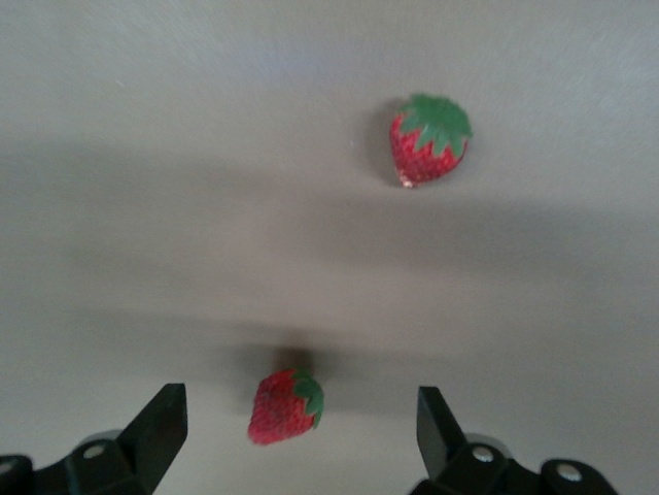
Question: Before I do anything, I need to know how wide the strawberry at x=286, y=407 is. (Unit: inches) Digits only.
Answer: 1.4

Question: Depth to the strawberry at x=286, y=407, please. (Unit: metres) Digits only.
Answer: 0.186

